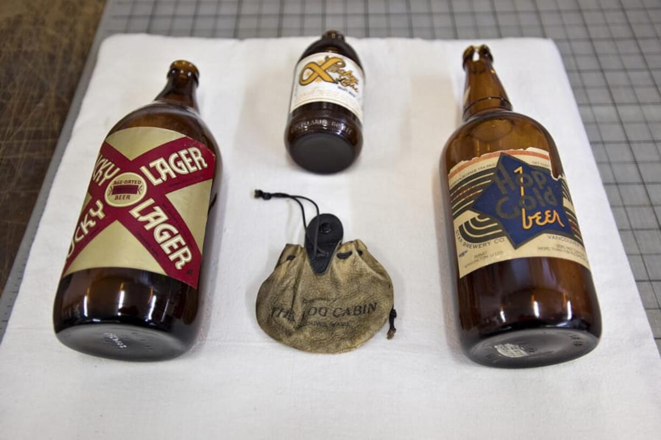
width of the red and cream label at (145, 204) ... 0.107 m
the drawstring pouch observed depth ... 0.551 m
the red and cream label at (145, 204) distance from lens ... 0.510 m
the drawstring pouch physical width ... 0.104 m
